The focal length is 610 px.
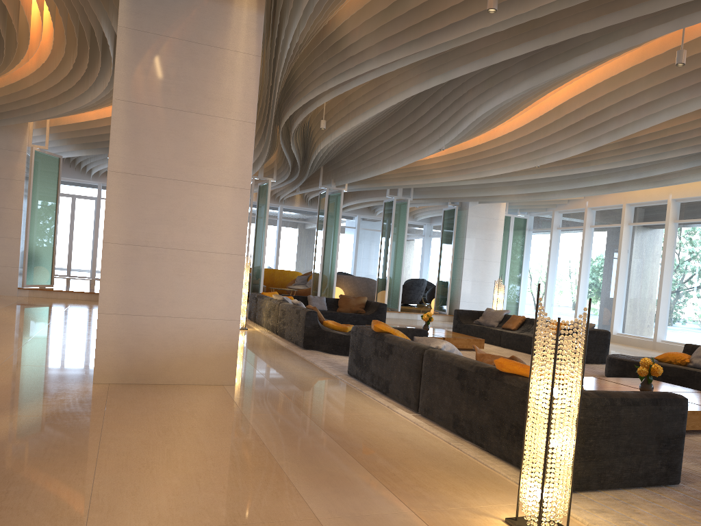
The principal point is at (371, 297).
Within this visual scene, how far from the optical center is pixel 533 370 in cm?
295

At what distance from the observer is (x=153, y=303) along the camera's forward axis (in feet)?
18.1

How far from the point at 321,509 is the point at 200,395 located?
2.61 m

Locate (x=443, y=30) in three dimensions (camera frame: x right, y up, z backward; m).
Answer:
(0.71, 2.62, -5.96)

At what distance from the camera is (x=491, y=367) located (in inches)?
170

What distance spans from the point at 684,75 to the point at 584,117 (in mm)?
1919

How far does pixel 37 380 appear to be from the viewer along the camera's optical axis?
5.31 m

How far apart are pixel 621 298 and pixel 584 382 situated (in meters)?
9.87

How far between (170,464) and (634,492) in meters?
2.73

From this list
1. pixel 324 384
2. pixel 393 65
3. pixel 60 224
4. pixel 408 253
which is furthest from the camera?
pixel 408 253

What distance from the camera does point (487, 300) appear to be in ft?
59.1

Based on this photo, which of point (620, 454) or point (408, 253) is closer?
point (620, 454)

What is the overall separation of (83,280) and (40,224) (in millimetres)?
5772

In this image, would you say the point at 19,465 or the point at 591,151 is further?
the point at 591,151

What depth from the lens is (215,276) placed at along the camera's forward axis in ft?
18.7

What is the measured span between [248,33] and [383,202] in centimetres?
1435

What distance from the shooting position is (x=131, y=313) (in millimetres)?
5446

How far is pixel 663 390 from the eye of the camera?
6.33 metres

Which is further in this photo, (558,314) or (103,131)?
(558,314)

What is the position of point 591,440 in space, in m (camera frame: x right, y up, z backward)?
(1.27, -0.82, -3.50)

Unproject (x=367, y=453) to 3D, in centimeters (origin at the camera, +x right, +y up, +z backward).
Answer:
(-2, -102, -399)

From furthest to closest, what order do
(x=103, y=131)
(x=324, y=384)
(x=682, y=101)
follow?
(x=103, y=131), (x=682, y=101), (x=324, y=384)

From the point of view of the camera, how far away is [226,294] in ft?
18.9
